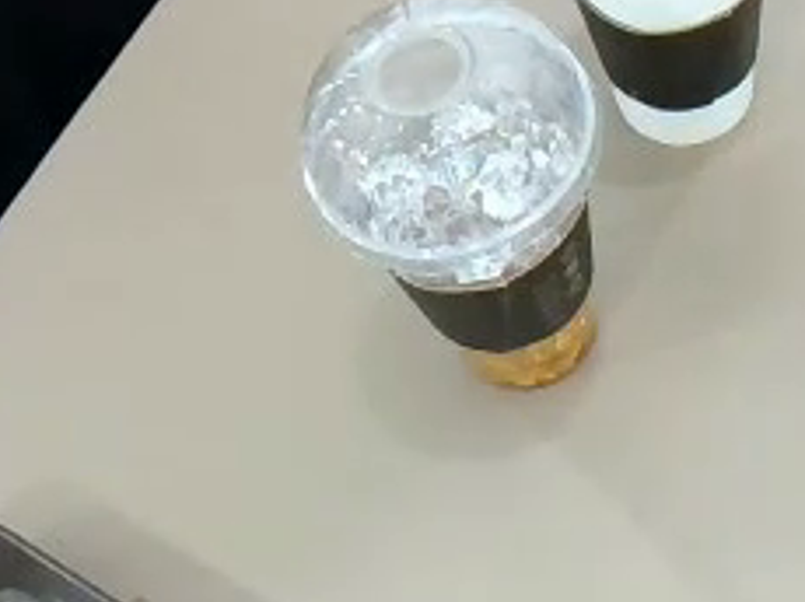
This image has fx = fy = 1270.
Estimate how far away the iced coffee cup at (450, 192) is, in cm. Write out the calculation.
Real span ≈ 8.2 cm
Edges: (309, 192), (586, 192)
Span in the image = 586 - 309 = 277 px
Depth = focal length × real span / span in the image = 1270 × 8.2 / 277 = 37.6 cm
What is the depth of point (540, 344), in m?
0.460
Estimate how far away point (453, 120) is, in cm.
36.3
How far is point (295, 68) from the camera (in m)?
0.599
